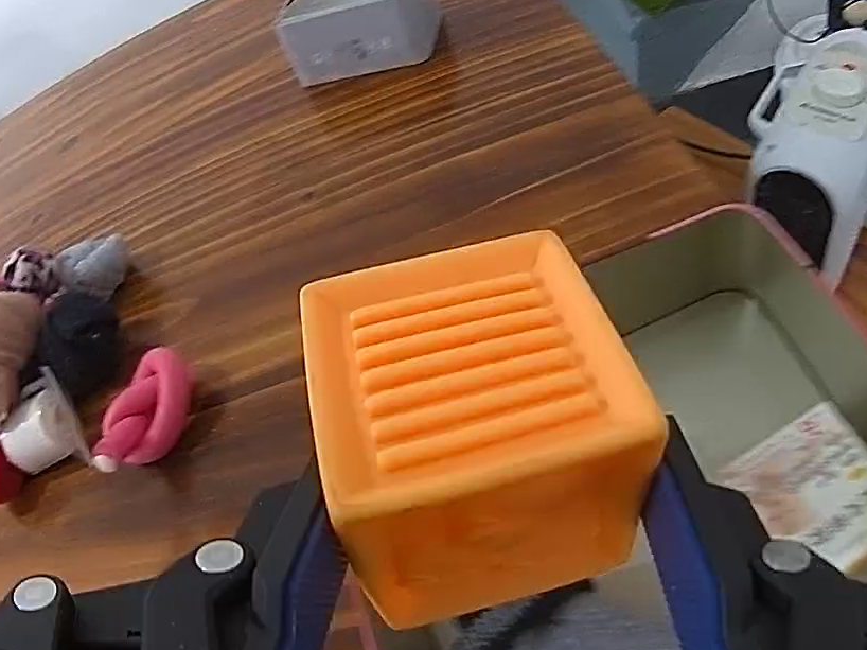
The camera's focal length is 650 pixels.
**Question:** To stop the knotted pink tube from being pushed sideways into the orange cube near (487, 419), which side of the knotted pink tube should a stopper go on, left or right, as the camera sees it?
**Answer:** right

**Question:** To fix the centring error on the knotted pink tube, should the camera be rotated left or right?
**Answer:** left

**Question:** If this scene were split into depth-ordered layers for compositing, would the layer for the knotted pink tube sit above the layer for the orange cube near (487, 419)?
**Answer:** no

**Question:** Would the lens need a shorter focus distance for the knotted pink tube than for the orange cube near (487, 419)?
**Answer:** no

